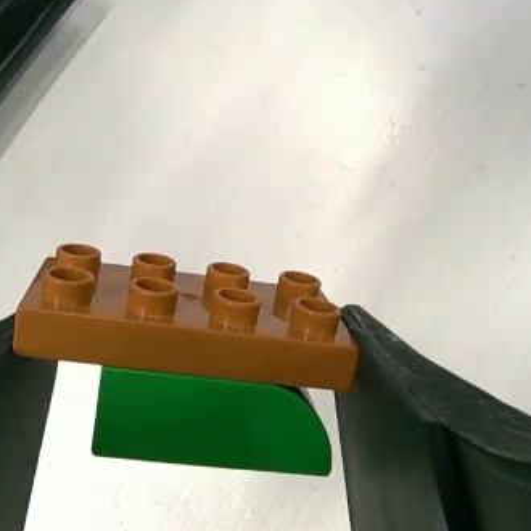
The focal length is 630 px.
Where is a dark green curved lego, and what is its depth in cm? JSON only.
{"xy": [171, 419], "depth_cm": 11.7}
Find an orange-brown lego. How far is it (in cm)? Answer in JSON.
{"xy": [142, 314], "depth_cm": 11.5}
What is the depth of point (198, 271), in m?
0.318
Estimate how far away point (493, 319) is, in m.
0.298
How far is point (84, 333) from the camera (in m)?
0.112
